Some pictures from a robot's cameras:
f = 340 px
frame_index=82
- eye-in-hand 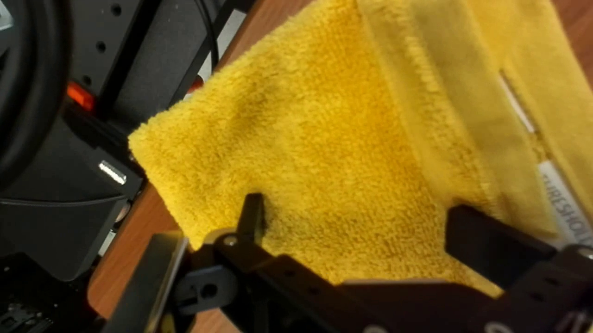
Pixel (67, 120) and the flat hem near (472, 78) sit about 215 millimeters from each other.
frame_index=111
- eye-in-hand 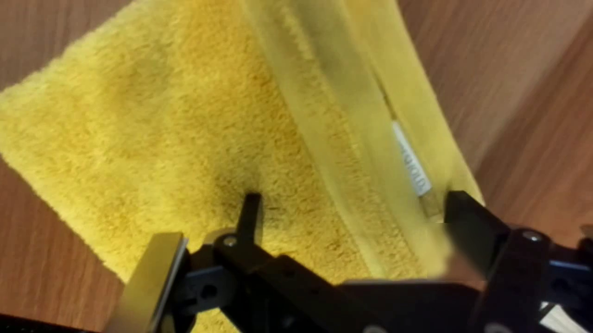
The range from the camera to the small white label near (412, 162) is 164 millimeters.
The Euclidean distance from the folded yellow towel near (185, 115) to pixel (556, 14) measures 175 millimeters.
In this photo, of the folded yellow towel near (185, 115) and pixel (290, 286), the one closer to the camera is pixel (290, 286).
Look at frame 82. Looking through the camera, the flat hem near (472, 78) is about 124 millimeters away.
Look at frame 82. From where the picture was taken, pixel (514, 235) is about 118 millimeters away.
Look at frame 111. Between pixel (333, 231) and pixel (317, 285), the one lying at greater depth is pixel (333, 231).
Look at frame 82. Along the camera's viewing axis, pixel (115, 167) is 194 millimeters out.
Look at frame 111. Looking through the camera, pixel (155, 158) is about 166 millimeters away.
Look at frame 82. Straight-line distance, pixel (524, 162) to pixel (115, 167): 200 millimeters.
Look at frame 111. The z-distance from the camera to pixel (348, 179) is 165 millimeters.
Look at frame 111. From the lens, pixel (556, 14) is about 154 millimeters away.
